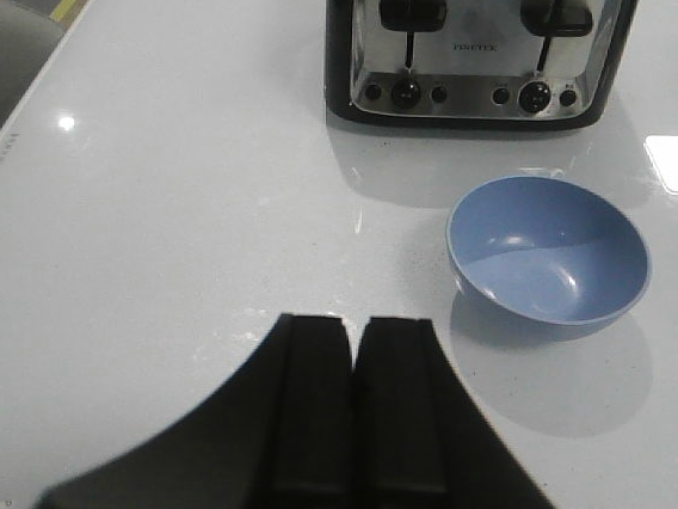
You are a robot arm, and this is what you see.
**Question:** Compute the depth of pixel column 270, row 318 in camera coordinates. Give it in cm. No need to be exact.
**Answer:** 43

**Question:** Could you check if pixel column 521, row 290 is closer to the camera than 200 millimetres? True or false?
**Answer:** False

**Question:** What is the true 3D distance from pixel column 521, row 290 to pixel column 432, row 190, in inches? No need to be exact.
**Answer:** 5

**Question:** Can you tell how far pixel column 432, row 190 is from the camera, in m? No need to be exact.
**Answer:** 0.51

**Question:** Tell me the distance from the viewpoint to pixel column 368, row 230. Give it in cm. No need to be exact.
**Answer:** 48

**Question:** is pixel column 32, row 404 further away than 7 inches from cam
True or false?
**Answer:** True

